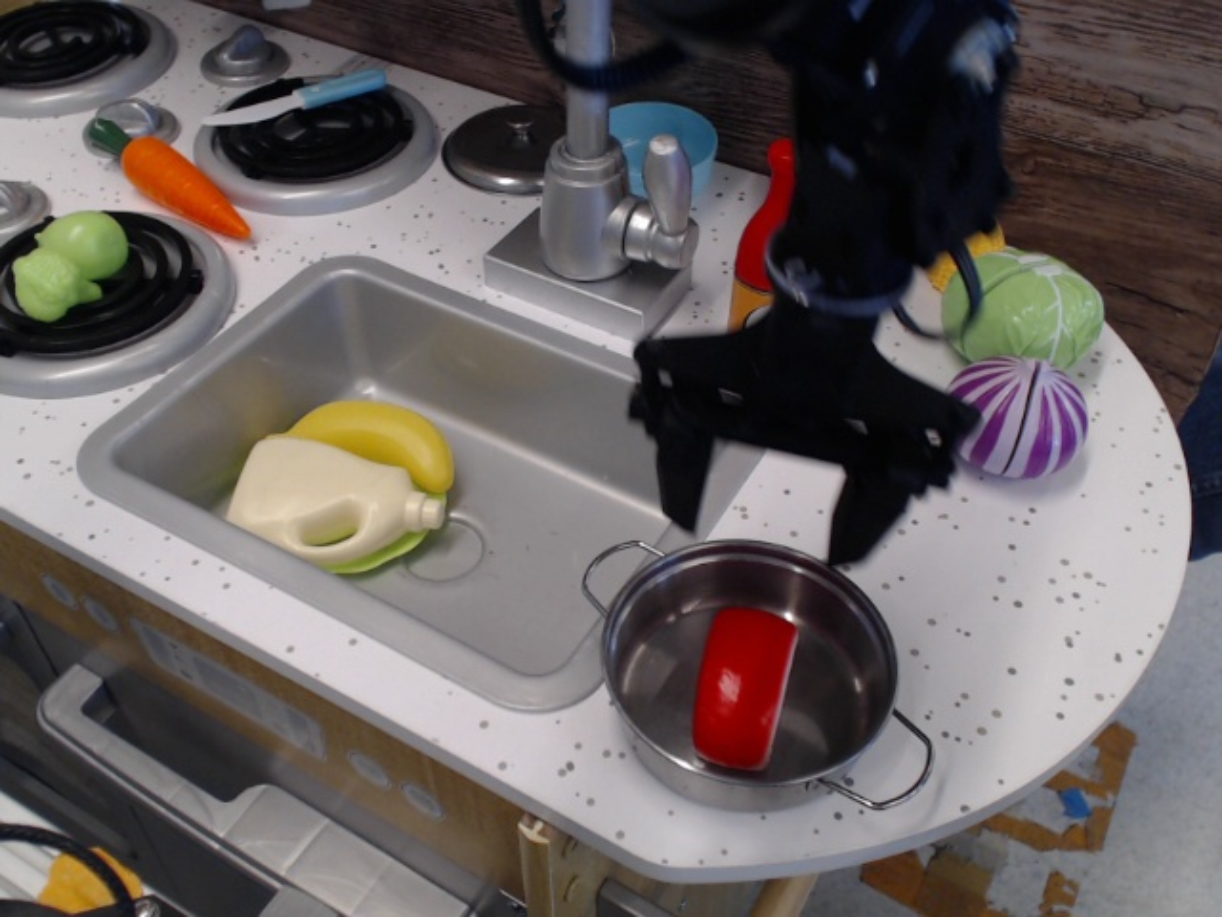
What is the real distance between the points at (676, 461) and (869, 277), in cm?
9.0
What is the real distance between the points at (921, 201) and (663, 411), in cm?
10.6
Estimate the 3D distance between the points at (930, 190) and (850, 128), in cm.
3.1
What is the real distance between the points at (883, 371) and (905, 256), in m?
0.061
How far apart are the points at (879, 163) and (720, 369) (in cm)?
8.3
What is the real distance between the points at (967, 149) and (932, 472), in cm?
11.2
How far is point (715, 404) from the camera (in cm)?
35.7
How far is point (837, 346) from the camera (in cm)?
31.7
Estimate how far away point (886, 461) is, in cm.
34.3
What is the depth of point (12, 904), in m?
0.260
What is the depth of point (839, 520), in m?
0.384
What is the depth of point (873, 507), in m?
0.354
